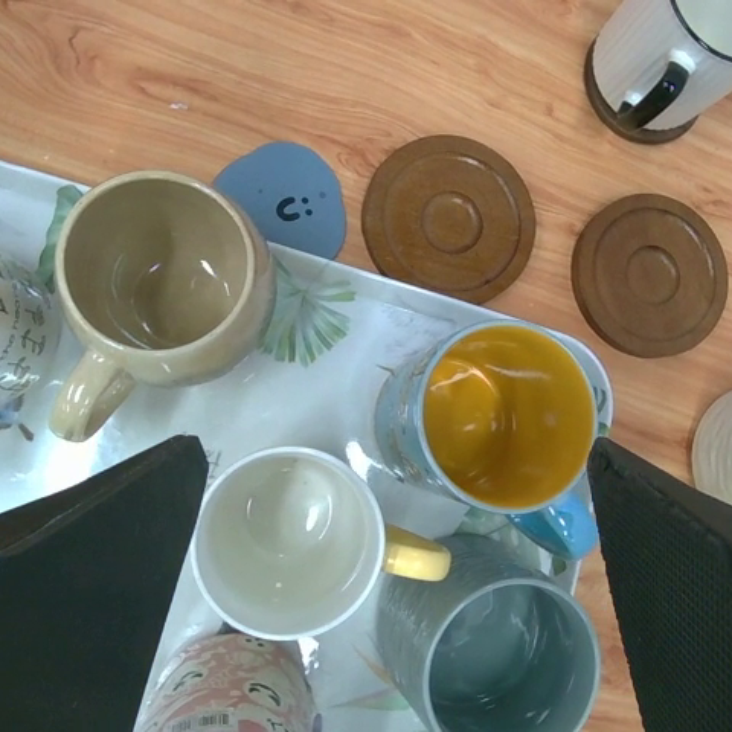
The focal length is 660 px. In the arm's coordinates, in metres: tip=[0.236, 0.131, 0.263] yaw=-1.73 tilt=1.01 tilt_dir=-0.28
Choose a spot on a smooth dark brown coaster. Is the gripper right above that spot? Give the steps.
Smooth dark brown coaster: pixel (450, 224)
Where the gripper would land: (328, 448)
Offset right in the picture: about 0.074 m
Offset up in the picture: about 0.138 m
Picture right, in the arm's axes = (cos(yaw), sin(yaw)) = (cos(-1.73), sin(-1.73)) = (-0.159, -0.987)
Picture up, in the arm's axes = (-sin(yaw), cos(yaw)) = (0.987, -0.159)
Move = offset right * picture right + offset up * picture up = 0.074 * (-0.159, -0.987) + 0.138 * (0.987, -0.159) = (0.124, -0.095) m
Target = tip + move = (0.236, 0.131) + (0.124, -0.095) = (0.360, 0.036) m
Distance to move = sqrt(0.124^2 + (-0.095)^2) = 0.156 m
Lined up (within 0.02 m)? 0.156 >= 0.02, so no
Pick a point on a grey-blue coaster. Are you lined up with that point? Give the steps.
Grey-blue coaster: pixel (279, 182)
Where the gripper would land: (328, 448)
Offset right in the picture: about -0.032 m
Offset up in the picture: about 0.159 m
Picture right, in the arm's axes = (cos(yaw), sin(yaw)) = (cos(-1.73), sin(-1.73)) = (-0.159, -0.987)
Picture up, in the arm's axes = (-sin(yaw), cos(yaw)) = (0.987, -0.159)
Move = offset right * picture right + offset up * picture up = -0.032 * (-0.159, -0.987) + 0.159 * (0.987, -0.159) = (0.162, 0.006) m
Target = tip + move = (0.236, 0.131) + (0.162, 0.006) = (0.398, 0.137) m
Distance to move = sqrt(0.162^2 + 0.006^2) = 0.162 m
Lined up (within 0.02 m)? 0.162 >= 0.02, so no
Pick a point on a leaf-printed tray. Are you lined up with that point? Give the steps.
Leaf-printed tray: pixel (356, 321)
Where the gripper would land: (328, 448)
Offset right in the picture: about 0.015 m
Offset up in the picture: about 0.075 m
Picture right, in the arm's axes = (cos(yaw), sin(yaw)) = (cos(-1.73), sin(-1.73)) = (-0.159, -0.987)
Picture up, in the arm's axes = (-sin(yaw), cos(yaw)) = (0.987, -0.159)
Move = offset right * picture right + offset up * picture up = 0.015 * (-0.159, -0.987) + 0.075 * (0.987, -0.159) = (0.072, -0.027) m
Target = tip + move = (0.236, 0.131) + (0.072, -0.027) = (0.308, 0.104) m
Distance to move = sqrt(0.072^2 + (-0.027)^2) = 0.077 m
Lined up (within 0.02 m)? 0.077 >= 0.02, so no
